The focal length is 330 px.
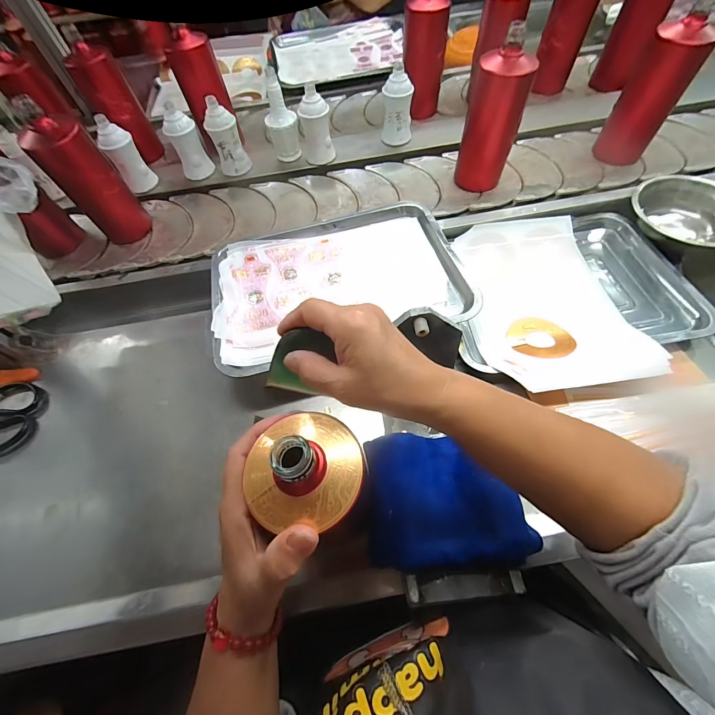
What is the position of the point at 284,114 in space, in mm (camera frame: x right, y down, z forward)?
(-135, -447, 615)

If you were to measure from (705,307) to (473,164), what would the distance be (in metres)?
0.397

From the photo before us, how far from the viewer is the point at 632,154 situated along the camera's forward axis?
61.0cm

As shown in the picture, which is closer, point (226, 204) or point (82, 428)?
point (82, 428)

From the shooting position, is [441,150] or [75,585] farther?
[441,150]

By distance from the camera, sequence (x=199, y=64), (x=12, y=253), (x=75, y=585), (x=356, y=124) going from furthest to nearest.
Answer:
(x=356, y=124) → (x=199, y=64) → (x=75, y=585) → (x=12, y=253)

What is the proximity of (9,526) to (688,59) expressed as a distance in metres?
1.115

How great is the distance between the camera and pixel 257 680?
240mm

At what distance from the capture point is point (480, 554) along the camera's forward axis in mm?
296

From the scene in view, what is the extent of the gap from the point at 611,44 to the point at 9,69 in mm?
1210

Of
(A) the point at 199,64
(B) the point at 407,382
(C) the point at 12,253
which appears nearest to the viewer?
(B) the point at 407,382

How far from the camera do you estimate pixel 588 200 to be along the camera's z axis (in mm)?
565

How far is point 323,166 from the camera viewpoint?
663 millimetres

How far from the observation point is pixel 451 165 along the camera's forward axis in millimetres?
648

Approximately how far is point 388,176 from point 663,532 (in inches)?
25.51

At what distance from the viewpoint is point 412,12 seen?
63.0 centimetres

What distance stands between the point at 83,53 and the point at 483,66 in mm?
686

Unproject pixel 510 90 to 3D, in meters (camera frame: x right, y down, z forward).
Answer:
(0.222, -0.388, 0.485)

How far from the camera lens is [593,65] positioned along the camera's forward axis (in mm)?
800

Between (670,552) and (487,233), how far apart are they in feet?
1.579

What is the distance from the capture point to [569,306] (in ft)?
1.641

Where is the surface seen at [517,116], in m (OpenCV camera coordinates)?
(0.246, -0.372, 0.515)

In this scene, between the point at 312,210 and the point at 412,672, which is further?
the point at 312,210
